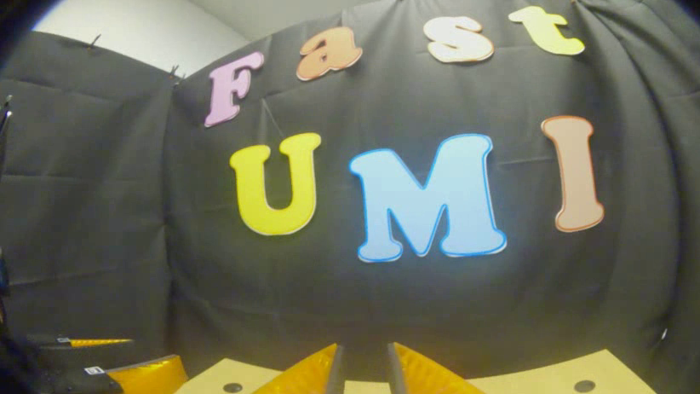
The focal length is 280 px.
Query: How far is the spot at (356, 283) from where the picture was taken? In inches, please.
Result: 24
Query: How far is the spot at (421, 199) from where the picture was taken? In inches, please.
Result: 22
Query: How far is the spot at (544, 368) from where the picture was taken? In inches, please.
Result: 17
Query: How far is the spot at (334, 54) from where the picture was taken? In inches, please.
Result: 27
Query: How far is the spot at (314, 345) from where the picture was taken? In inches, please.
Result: 25
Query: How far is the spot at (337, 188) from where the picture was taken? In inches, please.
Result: 25
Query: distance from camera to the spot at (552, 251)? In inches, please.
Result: 18
